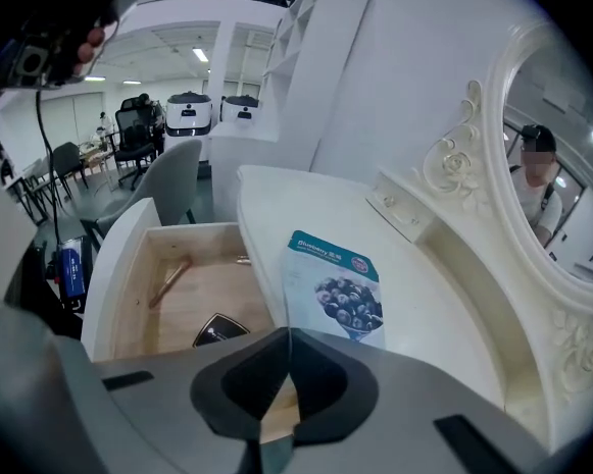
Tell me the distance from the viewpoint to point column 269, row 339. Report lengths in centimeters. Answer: Looks like 8.1 centimeters.
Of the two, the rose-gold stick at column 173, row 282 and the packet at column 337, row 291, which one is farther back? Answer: My answer is the rose-gold stick.
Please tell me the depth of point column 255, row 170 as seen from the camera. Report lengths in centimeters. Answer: 34.5 centimeters or so.
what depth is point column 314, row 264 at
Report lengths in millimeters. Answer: About 161 millimeters from the camera.
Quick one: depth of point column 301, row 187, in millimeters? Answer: Roughly 331 millimeters.
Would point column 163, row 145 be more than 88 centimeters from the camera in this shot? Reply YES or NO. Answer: YES.
